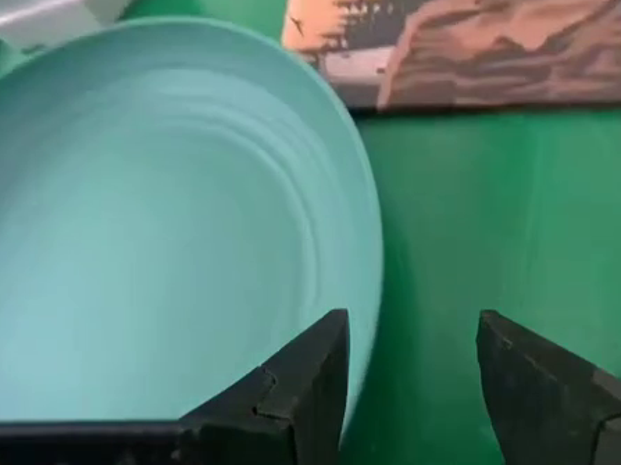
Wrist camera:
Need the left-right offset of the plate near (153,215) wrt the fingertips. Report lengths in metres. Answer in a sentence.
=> To line the gripper up with the plate near (153,215), it needs to move 0.112 m to the left.
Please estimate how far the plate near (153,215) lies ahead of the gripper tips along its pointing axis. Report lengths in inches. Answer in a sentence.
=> Looking down the gripper's axis, the fingertips are behind the plate near (153,215) by 4.1 in.
